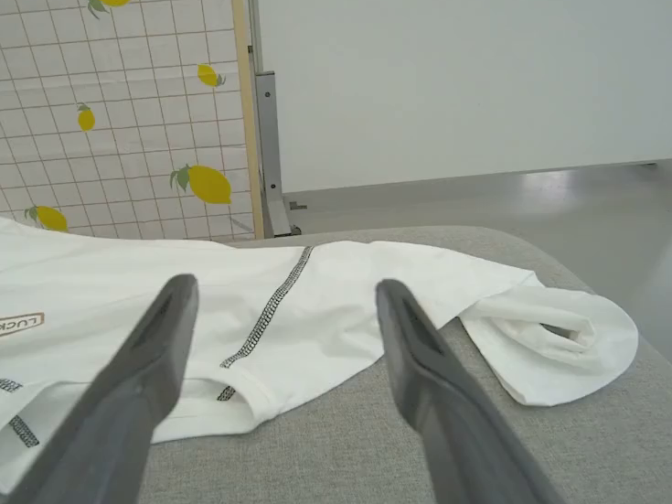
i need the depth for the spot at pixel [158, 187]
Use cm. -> About 85.1 centimeters.
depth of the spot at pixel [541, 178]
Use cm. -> About 133.4 centimeters.
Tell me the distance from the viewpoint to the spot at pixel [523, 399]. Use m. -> About 0.285 meters.
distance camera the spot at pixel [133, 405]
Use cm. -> About 6.8 centimeters.
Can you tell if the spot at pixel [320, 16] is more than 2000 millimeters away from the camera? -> No.
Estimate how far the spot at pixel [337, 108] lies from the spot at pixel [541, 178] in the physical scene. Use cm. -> About 66.3 centimeters.
